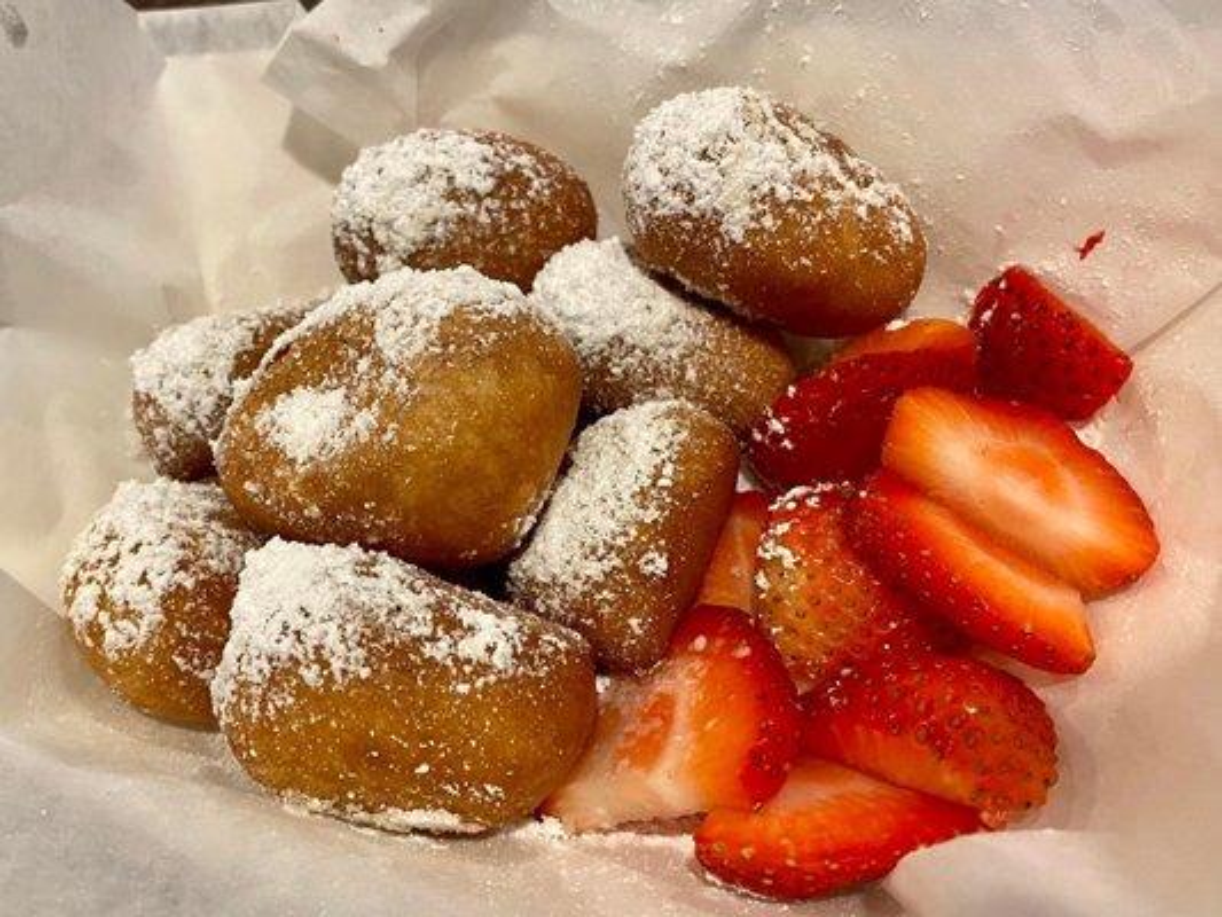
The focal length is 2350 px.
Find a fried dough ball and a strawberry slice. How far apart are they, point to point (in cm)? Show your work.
Fried dough ball: pixel (397, 691), depth ≈ 30.5 cm
Strawberry slice: pixel (824, 833), depth ≈ 31.3 cm
Gap across the image ≈ 6.0 cm
Depth gap = 31.3 − 30.5 = 0.8 cm
Total distance = √(gap across the image² + depth gap²) = √(6.0² + 0.8²) = 6.1 cm
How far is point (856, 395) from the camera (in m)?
0.343
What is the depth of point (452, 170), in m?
0.354
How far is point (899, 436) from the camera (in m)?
0.334
